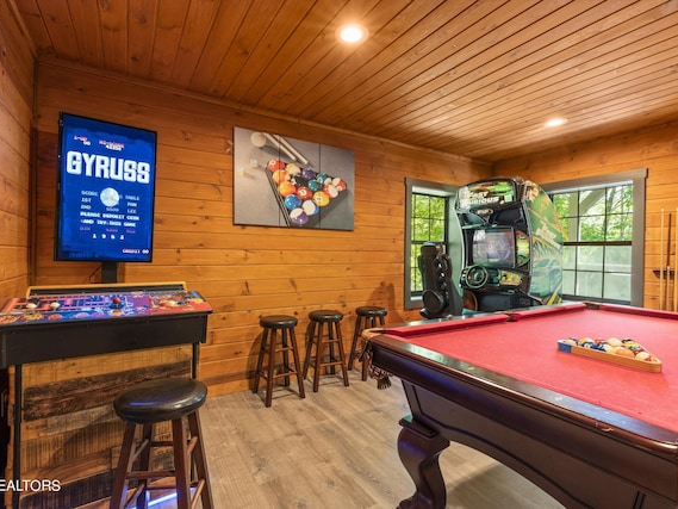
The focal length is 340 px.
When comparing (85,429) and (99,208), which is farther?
(99,208)

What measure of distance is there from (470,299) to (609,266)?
5.35 ft

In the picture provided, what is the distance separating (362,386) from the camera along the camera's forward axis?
10.5ft

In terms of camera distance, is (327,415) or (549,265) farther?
(549,265)

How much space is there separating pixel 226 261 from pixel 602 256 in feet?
13.8

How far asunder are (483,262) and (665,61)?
2137 mm

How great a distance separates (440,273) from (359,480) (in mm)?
2103

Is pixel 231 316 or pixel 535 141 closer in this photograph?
pixel 231 316

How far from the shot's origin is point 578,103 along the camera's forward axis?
300cm

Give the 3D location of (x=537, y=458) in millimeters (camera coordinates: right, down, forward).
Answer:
(617, 632, 1068)

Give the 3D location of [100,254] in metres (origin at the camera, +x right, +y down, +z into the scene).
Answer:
(-1.53, 0.00, 2.17)

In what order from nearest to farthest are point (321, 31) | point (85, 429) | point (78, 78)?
point (85, 429) < point (321, 31) < point (78, 78)

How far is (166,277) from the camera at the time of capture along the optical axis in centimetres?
275

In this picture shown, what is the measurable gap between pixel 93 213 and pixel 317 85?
1.85 meters

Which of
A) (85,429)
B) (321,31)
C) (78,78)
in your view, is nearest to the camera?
(85,429)

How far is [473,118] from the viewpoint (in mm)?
3388

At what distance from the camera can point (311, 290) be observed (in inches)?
137

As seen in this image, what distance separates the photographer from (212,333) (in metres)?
2.97

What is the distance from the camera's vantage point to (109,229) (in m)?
2.18

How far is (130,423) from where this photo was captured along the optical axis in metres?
1.42

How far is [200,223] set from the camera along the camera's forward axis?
2.90 meters

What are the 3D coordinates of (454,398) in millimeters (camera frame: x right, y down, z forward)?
(390, 487, 1158)

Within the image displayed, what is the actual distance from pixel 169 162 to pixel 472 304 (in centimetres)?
343
